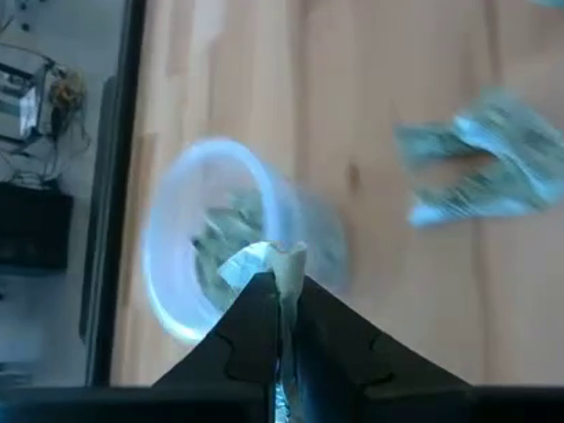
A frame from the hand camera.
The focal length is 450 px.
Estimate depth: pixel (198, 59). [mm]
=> Roughly 408 millimetres from the viewpoint.
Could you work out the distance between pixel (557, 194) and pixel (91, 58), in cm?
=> approx 293.5 centimetres
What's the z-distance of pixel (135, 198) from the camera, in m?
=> It's roughly 0.444 metres from the lens.
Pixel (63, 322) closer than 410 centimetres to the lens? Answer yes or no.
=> yes
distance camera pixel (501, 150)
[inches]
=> 8.2 inches.
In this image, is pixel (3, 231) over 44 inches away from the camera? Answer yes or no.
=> yes
